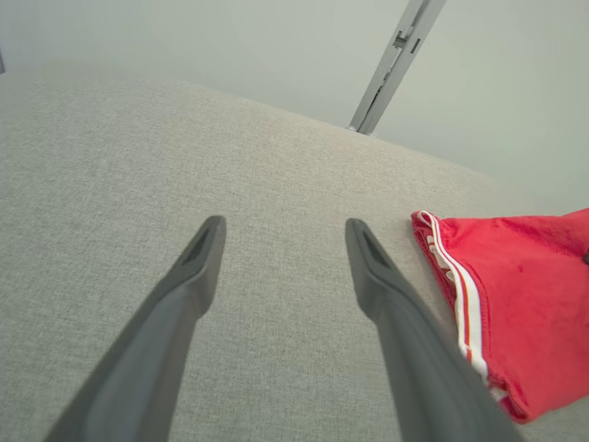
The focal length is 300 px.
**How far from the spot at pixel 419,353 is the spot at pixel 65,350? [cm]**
Approximately 19.2 cm.

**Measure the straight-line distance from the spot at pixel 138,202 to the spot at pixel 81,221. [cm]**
Approximately 4.3 cm.

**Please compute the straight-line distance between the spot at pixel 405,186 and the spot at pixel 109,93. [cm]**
Approximately 39.3 cm.

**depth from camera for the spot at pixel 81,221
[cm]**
Approximately 21.3 cm.

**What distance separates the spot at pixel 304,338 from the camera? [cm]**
Approximately 21.6 cm.

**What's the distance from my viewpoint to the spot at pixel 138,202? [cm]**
Approximately 24.0 cm.

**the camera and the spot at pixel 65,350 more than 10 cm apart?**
Yes.

